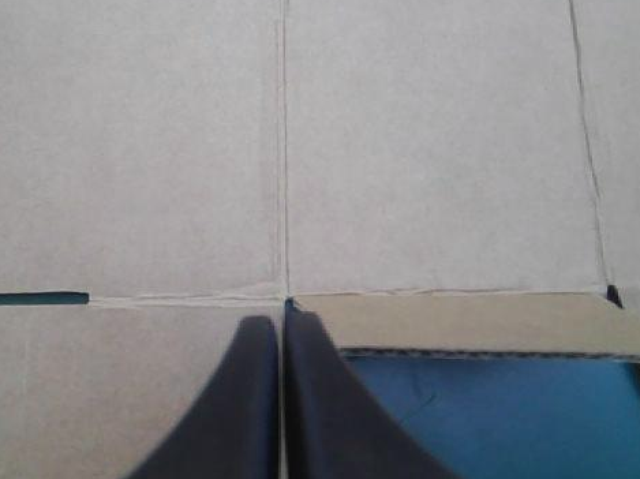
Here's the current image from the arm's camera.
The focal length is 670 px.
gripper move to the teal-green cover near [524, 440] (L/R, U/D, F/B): right by 7 centimeters; down by 7 centimeters; forward by 6 centimeters
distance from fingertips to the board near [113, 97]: 15 centimeters
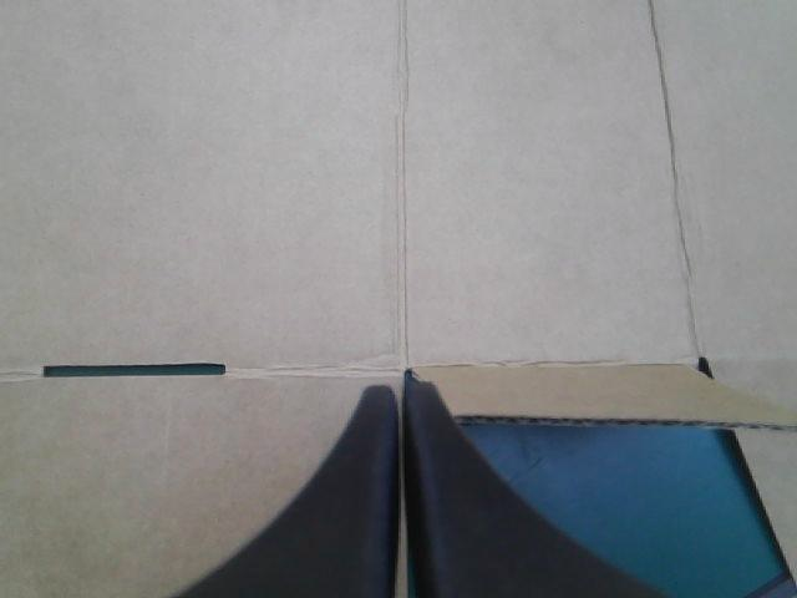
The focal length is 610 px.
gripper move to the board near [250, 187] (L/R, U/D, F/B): left by 6 centimeters; up by 2 centimeters; forward by 14 centimeters
